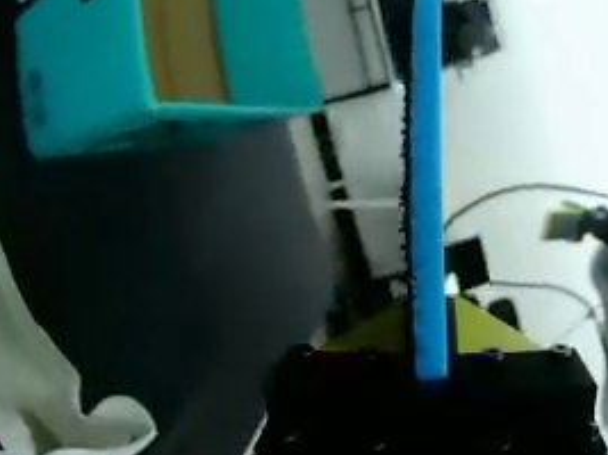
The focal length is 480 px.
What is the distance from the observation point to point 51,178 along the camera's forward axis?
15.95 inches

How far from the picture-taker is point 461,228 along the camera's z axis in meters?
3.091

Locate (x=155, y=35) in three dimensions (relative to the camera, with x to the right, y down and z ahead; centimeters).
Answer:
(-20.2, -23.1, 56.8)

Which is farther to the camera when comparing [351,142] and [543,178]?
[351,142]

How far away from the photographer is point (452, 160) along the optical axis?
2962 millimetres

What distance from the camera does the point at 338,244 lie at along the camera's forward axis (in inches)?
125.15

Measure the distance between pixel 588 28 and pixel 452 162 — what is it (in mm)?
1267

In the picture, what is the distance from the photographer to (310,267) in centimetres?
94.3

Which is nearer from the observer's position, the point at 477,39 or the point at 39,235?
the point at 39,235

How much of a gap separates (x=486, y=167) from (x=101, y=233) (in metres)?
2.829

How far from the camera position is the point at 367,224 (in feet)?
10.677

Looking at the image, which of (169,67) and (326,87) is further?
(326,87)

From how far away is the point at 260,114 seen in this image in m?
0.505

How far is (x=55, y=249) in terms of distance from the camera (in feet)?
1.315

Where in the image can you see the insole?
(429, 153)

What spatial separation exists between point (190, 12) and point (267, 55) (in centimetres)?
13.7

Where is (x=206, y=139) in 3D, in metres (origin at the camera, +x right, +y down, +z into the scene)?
(-0.142, -0.117, 0.669)

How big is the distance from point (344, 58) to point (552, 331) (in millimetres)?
2458
